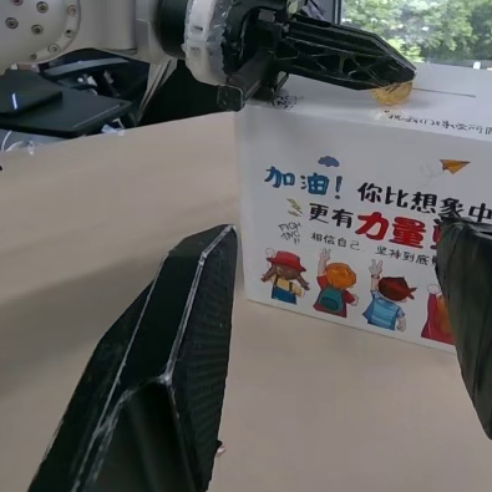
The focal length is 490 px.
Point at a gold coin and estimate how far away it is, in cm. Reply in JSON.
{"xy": [392, 94], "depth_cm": 26.6}
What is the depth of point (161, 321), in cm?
6.7
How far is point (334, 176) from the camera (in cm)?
26.1
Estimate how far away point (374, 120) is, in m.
0.247
